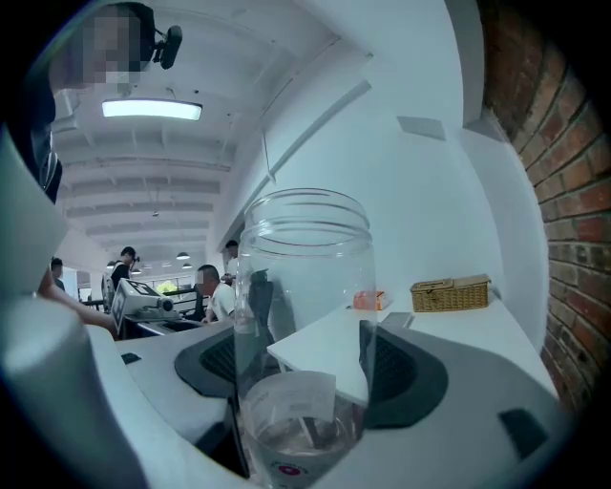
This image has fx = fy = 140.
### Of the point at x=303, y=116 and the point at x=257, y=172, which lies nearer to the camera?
the point at x=303, y=116

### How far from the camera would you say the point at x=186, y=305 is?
2.290 metres

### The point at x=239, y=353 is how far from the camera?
0.072 metres

